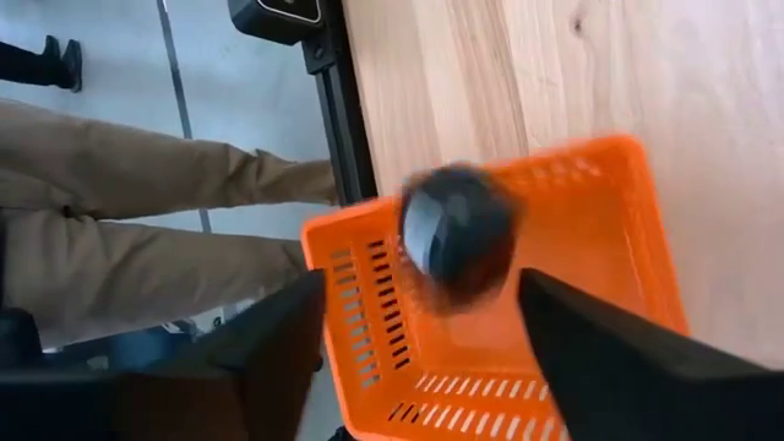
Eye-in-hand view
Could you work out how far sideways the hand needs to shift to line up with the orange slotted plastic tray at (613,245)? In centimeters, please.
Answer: 8.2 centimeters right
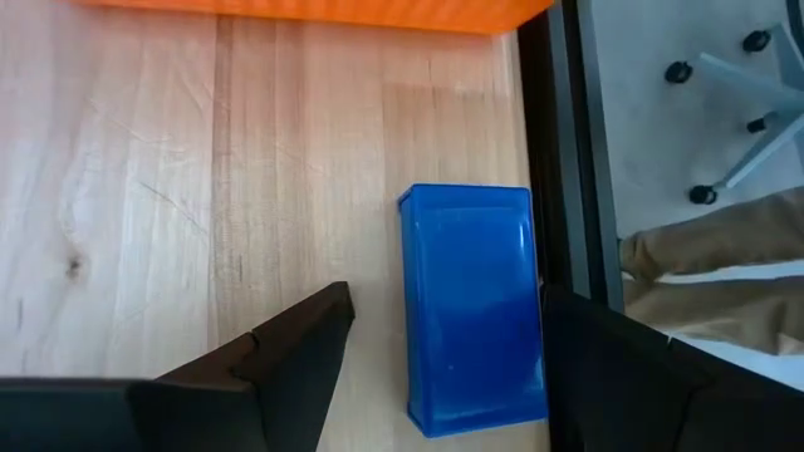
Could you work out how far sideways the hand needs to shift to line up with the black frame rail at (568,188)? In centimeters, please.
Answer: 4.1 centimeters right
